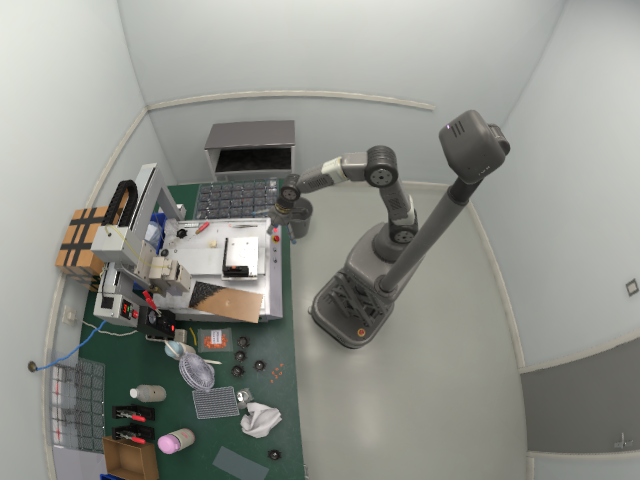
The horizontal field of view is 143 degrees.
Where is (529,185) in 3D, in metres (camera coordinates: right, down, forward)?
(1.717, -0.447, 1.575)

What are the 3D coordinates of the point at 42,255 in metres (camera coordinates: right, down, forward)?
(-1.165, 0.065, 0.616)

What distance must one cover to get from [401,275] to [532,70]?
214.2cm

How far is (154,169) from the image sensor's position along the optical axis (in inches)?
30.41

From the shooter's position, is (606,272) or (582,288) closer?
(606,272)

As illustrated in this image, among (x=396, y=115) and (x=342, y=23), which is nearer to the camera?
(x=342, y=23)

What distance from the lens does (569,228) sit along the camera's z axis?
1.202 m

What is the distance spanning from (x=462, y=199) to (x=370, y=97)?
147.5 centimetres

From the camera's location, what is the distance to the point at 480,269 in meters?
2.078

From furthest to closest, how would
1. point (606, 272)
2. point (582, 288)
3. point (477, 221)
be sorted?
point (477, 221)
point (582, 288)
point (606, 272)

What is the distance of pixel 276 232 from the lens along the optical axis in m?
1.081

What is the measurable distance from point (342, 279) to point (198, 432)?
3.019 ft

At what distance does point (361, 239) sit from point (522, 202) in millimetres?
1720

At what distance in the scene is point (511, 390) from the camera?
1484 millimetres

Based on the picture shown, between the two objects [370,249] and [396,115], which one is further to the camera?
[396,115]

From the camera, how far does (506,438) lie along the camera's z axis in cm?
125.7

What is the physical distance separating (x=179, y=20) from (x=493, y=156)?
1721mm

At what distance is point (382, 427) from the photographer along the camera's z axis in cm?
136.9

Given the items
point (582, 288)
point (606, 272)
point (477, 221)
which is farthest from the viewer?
point (477, 221)

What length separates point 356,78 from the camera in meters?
1.476

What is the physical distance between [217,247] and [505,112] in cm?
243.9

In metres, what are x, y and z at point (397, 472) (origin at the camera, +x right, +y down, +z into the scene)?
(0.530, 1.591, 1.183)

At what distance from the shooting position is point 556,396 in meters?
1.090
